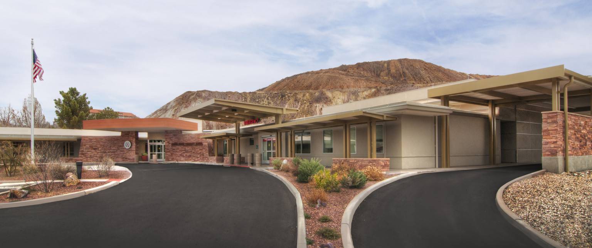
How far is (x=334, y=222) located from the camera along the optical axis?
6945mm

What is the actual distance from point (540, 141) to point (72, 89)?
56604mm

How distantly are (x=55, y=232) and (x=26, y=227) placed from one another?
918 mm

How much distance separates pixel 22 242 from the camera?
588cm

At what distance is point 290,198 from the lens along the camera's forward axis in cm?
932

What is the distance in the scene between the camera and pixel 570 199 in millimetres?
7801

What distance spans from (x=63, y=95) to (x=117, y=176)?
41837 millimetres

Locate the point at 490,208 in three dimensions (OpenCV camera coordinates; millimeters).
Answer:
(4562, 1989, 7797)

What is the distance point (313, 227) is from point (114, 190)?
323 inches

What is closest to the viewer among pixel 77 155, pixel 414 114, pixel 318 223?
pixel 318 223

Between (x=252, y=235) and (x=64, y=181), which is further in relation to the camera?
(x=64, y=181)

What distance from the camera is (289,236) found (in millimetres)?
6176

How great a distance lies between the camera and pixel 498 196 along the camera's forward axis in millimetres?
8602

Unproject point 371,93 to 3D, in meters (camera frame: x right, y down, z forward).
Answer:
(15.79, -6.46, 69.62)

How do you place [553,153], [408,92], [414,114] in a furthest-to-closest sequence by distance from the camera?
1. [408,92]
2. [414,114]
3. [553,153]

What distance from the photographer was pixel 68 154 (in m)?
38.0

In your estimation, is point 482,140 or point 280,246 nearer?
point 280,246

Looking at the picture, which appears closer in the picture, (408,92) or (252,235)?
(252,235)

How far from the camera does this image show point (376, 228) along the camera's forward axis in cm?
655

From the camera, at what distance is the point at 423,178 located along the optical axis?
12359 mm

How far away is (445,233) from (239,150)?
2398cm

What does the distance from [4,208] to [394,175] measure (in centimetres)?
1223

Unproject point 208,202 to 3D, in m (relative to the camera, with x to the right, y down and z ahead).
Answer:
(-2.35, 2.12, 8.95)
